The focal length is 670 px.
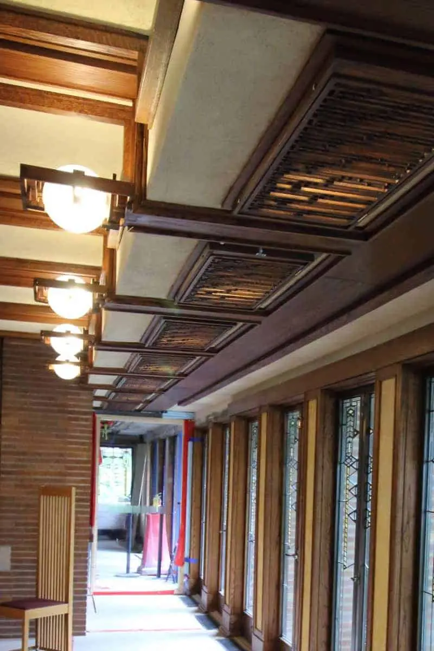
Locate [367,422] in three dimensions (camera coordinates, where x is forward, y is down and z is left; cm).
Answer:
(430, 62, -96)

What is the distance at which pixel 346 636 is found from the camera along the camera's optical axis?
4.43 metres

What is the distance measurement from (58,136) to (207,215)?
3.21 ft

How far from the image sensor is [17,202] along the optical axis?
3.23 metres

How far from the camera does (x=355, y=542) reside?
4.31 metres

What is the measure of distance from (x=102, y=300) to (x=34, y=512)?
4155 millimetres

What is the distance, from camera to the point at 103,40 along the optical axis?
6.42ft

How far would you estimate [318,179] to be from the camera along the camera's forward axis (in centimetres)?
177

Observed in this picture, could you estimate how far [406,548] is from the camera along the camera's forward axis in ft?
11.0

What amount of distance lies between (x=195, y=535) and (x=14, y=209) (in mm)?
6984

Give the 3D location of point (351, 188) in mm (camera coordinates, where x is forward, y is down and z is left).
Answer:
(1802, -367, -360)

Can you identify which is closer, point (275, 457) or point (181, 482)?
point (275, 457)

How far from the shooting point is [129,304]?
311cm

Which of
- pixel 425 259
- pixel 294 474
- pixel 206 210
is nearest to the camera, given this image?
pixel 206 210

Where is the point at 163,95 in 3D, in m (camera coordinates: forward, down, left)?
(1.62, -0.55, 0.13)

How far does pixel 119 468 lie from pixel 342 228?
613 inches

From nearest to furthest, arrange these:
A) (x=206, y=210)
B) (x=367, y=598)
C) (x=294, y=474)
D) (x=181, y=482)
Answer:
(x=206, y=210) → (x=367, y=598) → (x=294, y=474) → (x=181, y=482)

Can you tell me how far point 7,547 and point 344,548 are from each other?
11.5 feet

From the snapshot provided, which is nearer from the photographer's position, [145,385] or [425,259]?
[425,259]

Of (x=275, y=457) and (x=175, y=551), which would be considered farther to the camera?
(x=175, y=551)

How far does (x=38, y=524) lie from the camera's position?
593cm

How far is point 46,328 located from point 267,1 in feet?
18.0

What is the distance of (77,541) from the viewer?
263 inches
